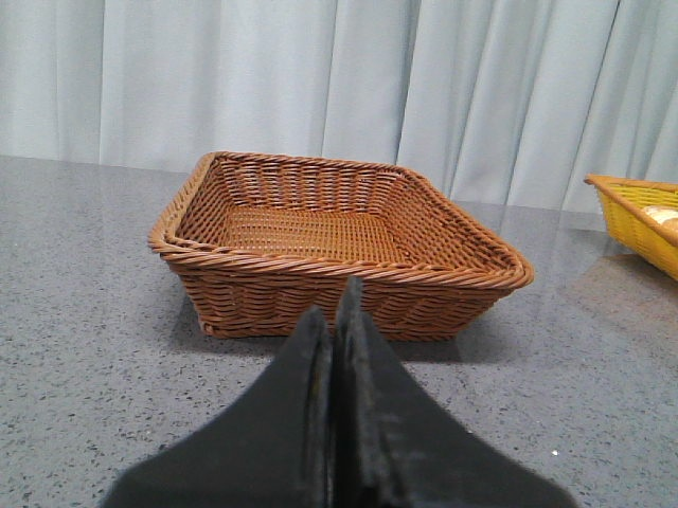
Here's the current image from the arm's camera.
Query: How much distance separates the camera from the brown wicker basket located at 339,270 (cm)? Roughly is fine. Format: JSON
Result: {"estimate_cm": 29}
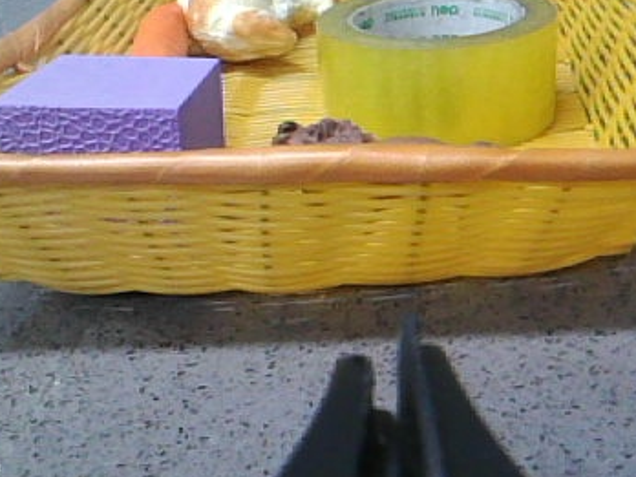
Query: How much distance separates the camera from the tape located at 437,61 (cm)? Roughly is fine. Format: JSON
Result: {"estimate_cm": 36}
